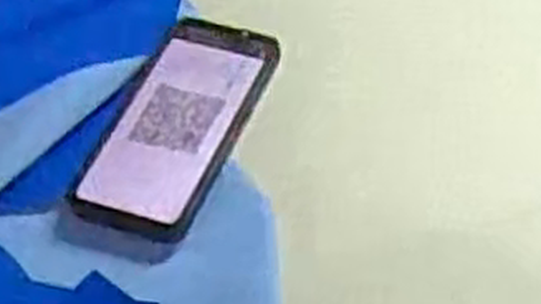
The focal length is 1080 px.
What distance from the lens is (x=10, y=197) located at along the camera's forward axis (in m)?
0.707

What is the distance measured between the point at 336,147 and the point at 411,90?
6.9 cm

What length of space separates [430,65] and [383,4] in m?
0.062

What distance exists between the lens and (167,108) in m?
0.711

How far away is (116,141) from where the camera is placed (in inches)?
27.94

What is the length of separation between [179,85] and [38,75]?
0.360ft

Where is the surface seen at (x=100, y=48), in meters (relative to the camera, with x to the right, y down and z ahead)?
(-0.119, -0.073, 0.772)

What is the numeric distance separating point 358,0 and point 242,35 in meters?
0.086

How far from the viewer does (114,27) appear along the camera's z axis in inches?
30.57

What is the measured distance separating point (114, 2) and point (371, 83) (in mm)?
200

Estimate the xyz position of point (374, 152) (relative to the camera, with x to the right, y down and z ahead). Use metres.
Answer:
(0.067, 0.001, 0.690)

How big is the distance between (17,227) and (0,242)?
1.4cm

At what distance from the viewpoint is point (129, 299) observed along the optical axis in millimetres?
641

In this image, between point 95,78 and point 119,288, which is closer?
point 119,288

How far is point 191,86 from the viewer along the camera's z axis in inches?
28.20

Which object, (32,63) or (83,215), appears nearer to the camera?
(83,215)

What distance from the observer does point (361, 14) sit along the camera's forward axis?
29.59 inches

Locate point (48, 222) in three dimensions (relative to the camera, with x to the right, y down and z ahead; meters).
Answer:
(-0.138, 0.044, 0.690)

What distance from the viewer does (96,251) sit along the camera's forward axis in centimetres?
67.0

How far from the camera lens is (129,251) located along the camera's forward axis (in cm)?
66.4

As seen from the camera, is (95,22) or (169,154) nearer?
(169,154)
